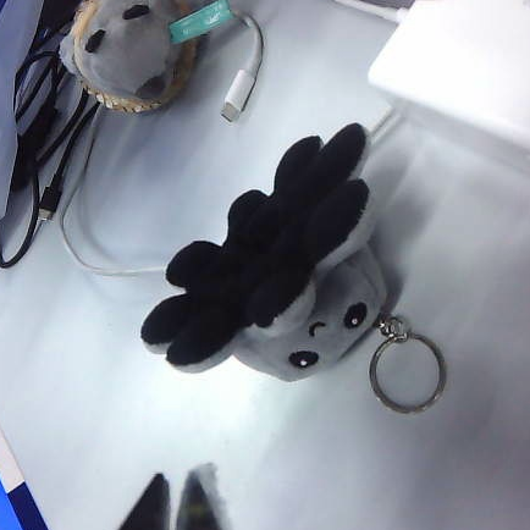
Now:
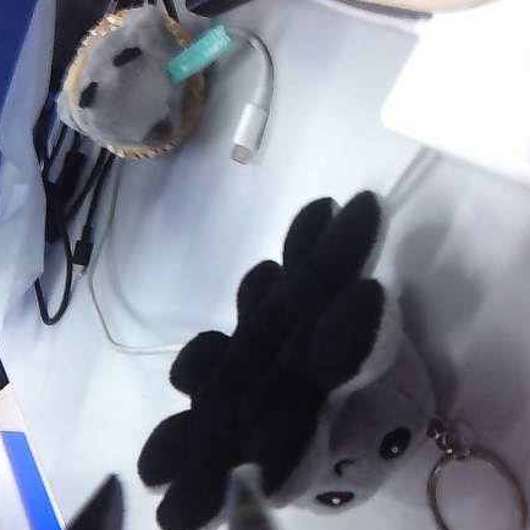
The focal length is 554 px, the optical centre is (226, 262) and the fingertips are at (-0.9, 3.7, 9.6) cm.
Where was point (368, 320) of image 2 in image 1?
[356, 203]
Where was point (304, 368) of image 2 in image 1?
[298, 245]
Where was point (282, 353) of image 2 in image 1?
[276, 243]
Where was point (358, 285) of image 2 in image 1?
[348, 183]
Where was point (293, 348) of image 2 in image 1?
[288, 235]
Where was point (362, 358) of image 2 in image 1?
[349, 229]
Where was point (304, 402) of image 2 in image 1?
[297, 268]
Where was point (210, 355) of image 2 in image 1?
[204, 256]
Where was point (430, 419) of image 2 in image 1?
[379, 310]
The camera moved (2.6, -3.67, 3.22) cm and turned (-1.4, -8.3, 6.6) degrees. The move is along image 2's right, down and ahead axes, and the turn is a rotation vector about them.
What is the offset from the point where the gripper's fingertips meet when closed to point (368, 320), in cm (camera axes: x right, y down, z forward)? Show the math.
In image 1: (356, 203)
Lens distortion: small
Corrected for the turn = (356, 203) rotated by (1.4, 8.3, -6.6) degrees = (436, 166)
Shift in y = 166 − 320 = -154 px
Pixels from centre = 166 − 262 = -96 px
Depth = (focal length × move down − pixels from centre × move ahead) / shift = (554 × (-3.67) − (-96) × 3.22) / (-154) = (-2033.18 − (-309.12)) / (-154) = -1724.06 / (-154) = 11.2 cm
Right of the camera = (x − centre x) × depth / focal length = (368 − 226) × 11.2 / 554 = 2.9 cm
Down from the camera = (y − centre y) × depth / focal length = (320 − 262) × 11.2 / 554 = 1.2 cm
From the fingertips = (right, down, depth) − fingertips = (2.9, 1.2, 11.2) − (-0.9, 3.7, 9.6) = (3.8, -2.5, 1.6) cm
Would closing now pinch that exact spot? no
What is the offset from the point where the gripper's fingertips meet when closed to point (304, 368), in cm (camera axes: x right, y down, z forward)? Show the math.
In image 1: (298, 245)
Lens distortion: small
Corrected for the turn = (298, 245) rotated by (1.4, 8.3, -6.6) degrees = (378, 218)
Shift in y = 218 − 368 = -150 px
Pixels from centre = 218 − 262 = -44 px
Depth = (focal length × move down − pixels from centre × move ahead) / shift = (554 × (-3.67) − (-44) × 3.22) / (-150) = (-2033.18 − (-141.68)) / (-150) = -1891.5 / (-150) = 12.6 cm
Right of the camera = (x − centre x) × depth / focal length = (304 − 226) × 12.6 / 554 = 1.8 cm
Down from the camera = (y − centre y) × depth / focal length = (368 − 262) × 12.6 / 554 = 2.4 cm
From the fingertips = (right, down, depth) − fingertips = (1.8, 2.4, 12.6) − (-0.9, 3.7, 9.6) = (2.7, -1.3, 3.0) cm
Would closing now pinch that exact spot? no
